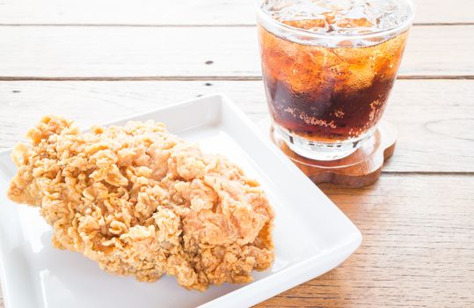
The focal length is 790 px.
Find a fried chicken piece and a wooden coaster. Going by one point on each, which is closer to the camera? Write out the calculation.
Fried chicken piece: at (145, 201), depth ≈ 43.6 cm
Wooden coaster: at (351, 164), depth ≈ 52.2 cm
Compare the depths: 43.6 < 52.2
Answer: fried chicken piece
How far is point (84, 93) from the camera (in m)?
0.617
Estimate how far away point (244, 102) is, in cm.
60.7
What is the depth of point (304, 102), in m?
0.494
